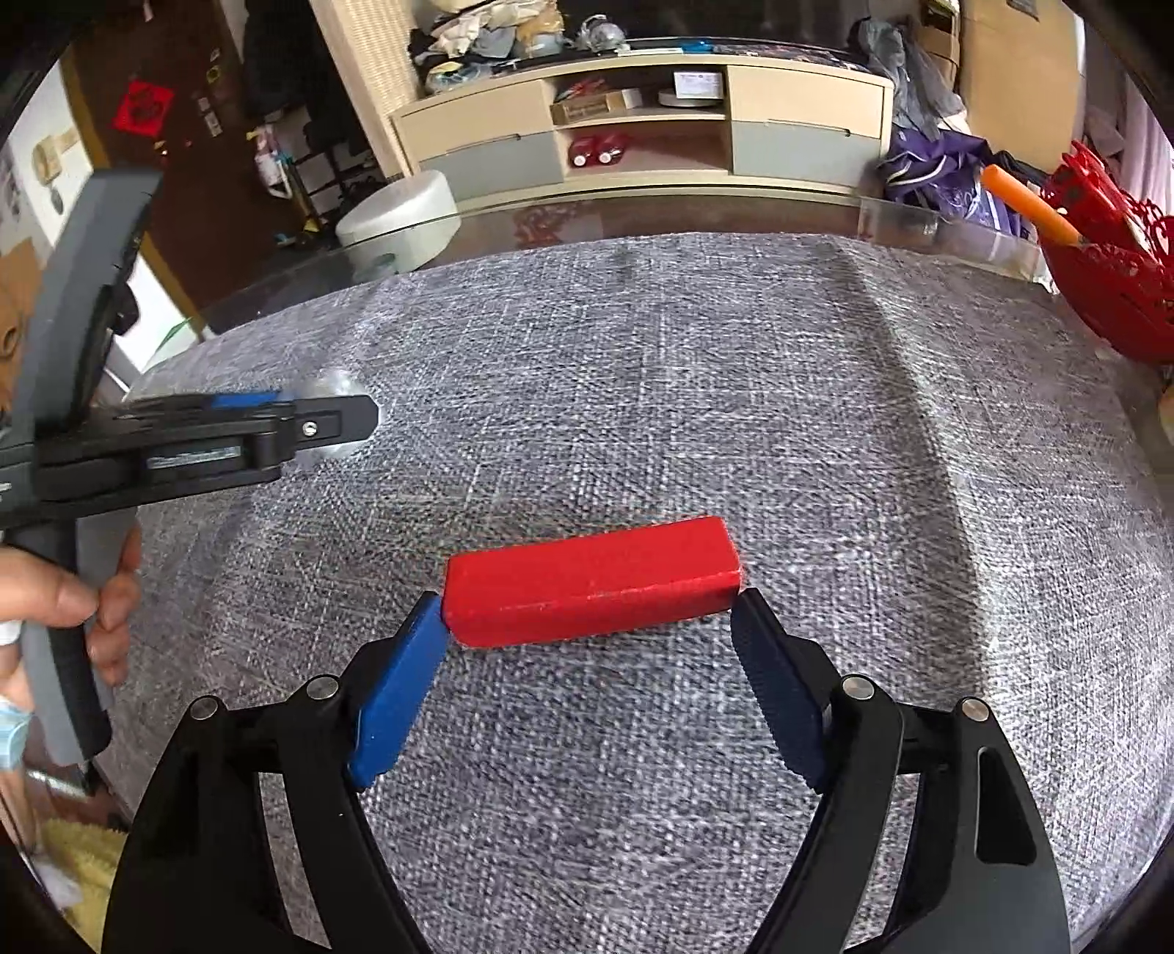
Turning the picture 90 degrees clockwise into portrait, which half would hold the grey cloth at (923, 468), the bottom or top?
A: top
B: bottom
B
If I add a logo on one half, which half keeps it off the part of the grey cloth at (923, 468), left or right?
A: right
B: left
B
